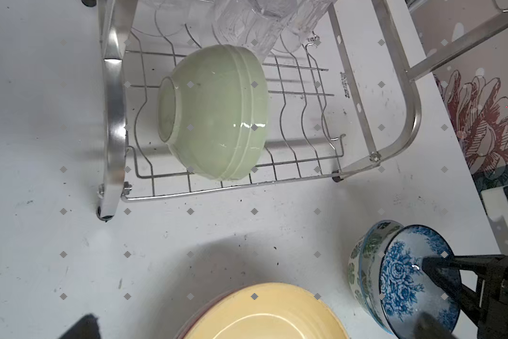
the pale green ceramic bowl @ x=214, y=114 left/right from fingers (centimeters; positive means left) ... 2.7
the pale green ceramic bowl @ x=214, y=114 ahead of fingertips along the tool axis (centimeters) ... 16.2
